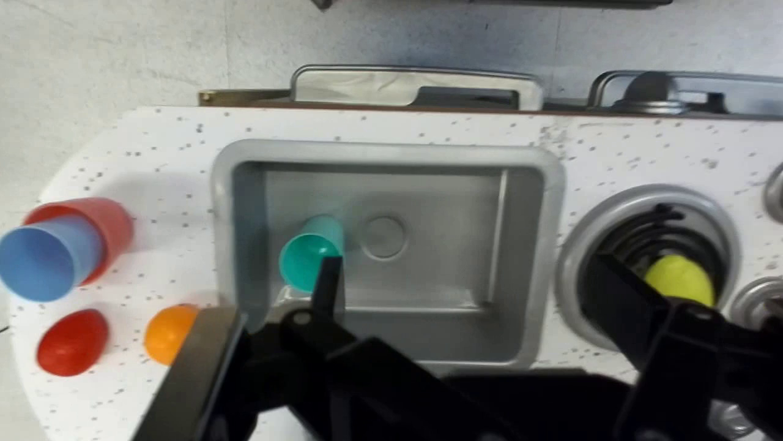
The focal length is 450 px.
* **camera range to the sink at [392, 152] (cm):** 32.0
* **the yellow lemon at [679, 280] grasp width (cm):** 2.8
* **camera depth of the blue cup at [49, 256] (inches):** 11.0
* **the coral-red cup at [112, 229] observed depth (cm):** 30.7
